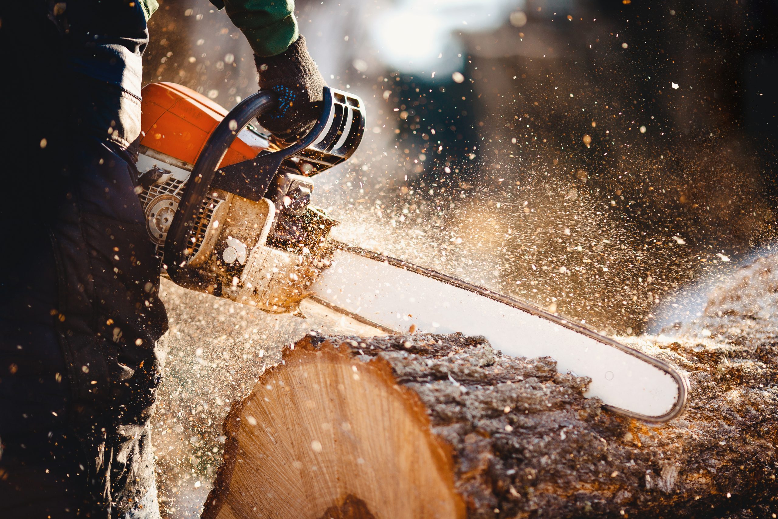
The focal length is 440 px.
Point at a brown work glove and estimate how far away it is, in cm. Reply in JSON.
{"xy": [291, 91], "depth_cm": 47.1}
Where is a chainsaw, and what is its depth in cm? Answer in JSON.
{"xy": [276, 223], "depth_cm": 49.7}
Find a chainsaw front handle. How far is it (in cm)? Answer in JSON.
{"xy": [260, 167], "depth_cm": 45.9}
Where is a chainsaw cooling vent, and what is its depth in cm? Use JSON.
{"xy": [168, 205], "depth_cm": 49.1}
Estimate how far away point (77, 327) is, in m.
0.44
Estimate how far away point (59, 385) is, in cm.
42.1
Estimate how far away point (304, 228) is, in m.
0.52
